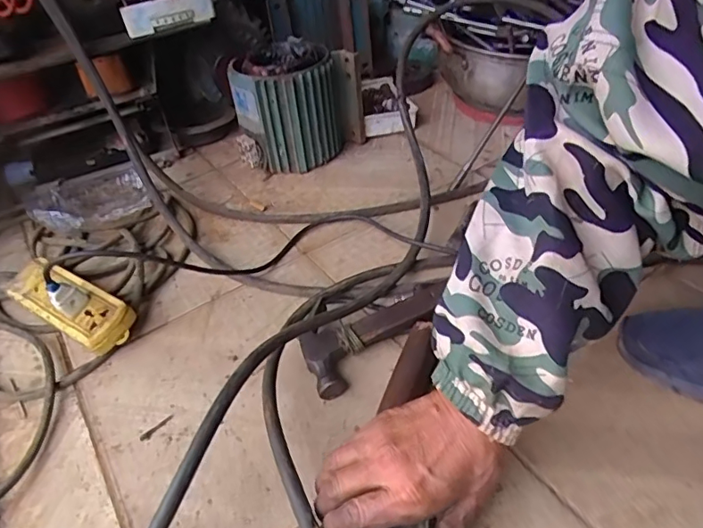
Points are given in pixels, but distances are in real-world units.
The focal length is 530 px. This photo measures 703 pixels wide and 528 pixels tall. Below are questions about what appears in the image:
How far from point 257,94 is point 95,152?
0.40 metres

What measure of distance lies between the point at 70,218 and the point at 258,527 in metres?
0.49

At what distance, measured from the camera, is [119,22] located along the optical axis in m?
0.94

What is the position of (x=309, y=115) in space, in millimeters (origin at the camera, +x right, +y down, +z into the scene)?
(-65, -229, 812)

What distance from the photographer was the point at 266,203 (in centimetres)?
79.5

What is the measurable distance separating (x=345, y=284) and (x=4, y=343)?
16.30 inches

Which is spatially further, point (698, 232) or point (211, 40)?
point (211, 40)

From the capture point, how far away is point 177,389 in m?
0.54

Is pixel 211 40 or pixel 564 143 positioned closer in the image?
pixel 564 143

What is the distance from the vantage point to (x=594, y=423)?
48.5 cm

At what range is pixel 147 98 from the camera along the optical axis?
0.88m

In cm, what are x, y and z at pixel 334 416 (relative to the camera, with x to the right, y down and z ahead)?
(-1.7, 14.6, 50.2)

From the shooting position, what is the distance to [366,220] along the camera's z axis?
71.9cm

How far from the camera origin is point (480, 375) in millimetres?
354

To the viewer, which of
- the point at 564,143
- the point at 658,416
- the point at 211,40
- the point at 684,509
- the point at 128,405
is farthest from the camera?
the point at 211,40

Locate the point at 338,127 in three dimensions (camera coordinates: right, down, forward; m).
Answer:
(-0.021, -0.225, 0.872)

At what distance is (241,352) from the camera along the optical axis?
22.50 inches

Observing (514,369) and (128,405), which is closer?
(514,369)

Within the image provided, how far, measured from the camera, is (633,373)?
509mm

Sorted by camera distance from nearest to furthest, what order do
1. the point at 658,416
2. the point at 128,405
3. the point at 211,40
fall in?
the point at 658,416 → the point at 128,405 → the point at 211,40

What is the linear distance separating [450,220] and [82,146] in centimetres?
67.2

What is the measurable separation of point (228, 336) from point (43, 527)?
235 mm

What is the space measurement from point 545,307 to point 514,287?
0.082ft
